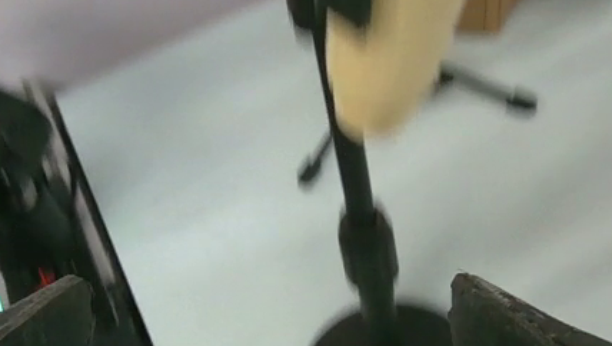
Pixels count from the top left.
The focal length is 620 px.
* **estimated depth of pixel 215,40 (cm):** 69.7
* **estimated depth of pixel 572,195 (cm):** 43.8
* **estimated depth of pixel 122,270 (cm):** 47.2
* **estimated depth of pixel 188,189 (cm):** 52.1
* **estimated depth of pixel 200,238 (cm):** 47.6
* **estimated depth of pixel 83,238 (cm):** 49.4
